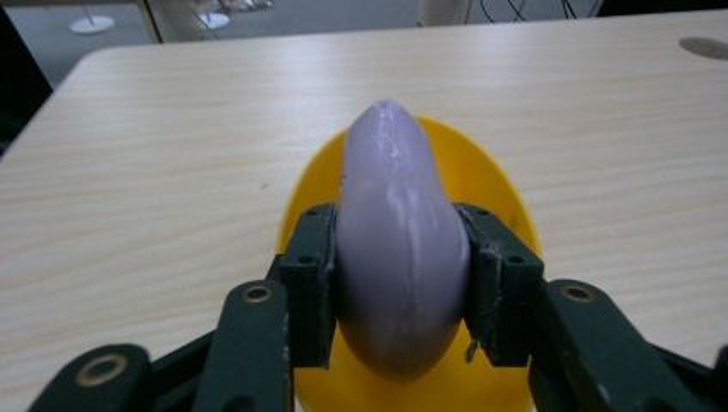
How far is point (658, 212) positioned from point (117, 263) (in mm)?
268

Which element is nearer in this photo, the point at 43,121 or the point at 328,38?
the point at 43,121

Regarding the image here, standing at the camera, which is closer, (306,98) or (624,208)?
(624,208)

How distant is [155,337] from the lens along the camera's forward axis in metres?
0.142

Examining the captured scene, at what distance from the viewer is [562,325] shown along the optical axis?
0.198ft

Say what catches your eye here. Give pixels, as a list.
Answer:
- yellow plastic bowl (500, 182)

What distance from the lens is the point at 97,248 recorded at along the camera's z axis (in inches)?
6.70

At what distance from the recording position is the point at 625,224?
0.189 metres

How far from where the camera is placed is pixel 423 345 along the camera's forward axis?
0.257 ft

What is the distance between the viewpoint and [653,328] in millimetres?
150

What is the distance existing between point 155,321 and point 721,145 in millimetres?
337

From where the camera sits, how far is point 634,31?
369 mm

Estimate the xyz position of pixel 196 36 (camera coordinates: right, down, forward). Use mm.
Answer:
(-892, -903, 1972)

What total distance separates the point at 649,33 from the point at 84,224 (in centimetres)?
49.4

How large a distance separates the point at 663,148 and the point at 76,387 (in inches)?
11.81

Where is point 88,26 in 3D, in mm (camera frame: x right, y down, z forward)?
(-1660, -1083, 2226)

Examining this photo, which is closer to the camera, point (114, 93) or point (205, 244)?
point (205, 244)

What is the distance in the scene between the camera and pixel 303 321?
0.247 feet
